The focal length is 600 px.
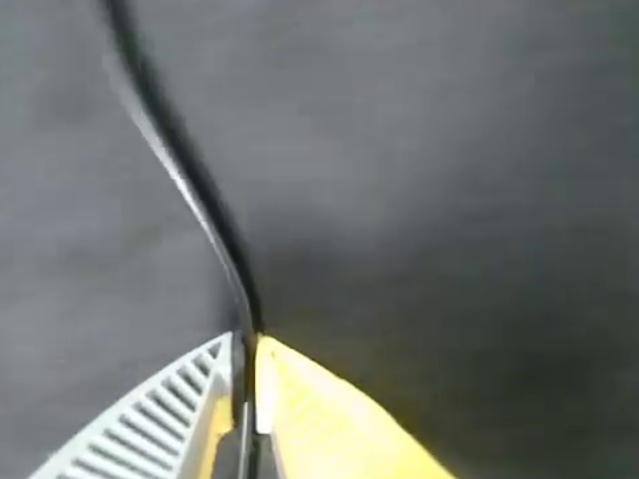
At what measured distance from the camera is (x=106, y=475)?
8.5 cm

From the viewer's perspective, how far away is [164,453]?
0.090 meters

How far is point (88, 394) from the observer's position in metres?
0.151

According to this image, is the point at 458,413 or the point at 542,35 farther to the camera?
the point at 458,413

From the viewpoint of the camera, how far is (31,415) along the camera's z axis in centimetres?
15.3

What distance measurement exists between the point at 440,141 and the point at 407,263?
0.028 meters

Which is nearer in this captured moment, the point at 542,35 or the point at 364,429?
the point at 364,429

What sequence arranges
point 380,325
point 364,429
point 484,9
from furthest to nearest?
point 380,325 > point 484,9 > point 364,429

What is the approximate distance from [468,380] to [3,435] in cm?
12.1

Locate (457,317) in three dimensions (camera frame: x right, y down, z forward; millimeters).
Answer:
(31, 18, 140)

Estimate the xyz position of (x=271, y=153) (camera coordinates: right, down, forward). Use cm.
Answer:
(-1.0, -1.9, 13.1)

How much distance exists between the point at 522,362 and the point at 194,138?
0.090 meters

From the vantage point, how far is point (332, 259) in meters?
0.137

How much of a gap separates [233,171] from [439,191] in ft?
0.147

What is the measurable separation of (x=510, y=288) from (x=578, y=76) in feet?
0.150

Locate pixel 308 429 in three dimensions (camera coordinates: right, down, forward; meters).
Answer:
(-0.002, 0.032, 0.101)

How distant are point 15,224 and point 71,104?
3.2 centimetres

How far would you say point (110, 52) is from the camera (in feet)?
0.413

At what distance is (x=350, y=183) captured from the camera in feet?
0.433

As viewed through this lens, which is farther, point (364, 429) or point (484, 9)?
point (484, 9)

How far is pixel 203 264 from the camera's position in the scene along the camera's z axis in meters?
0.140

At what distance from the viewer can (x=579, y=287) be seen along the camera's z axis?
0.138 metres

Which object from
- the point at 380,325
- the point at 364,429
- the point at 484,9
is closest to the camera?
the point at 364,429
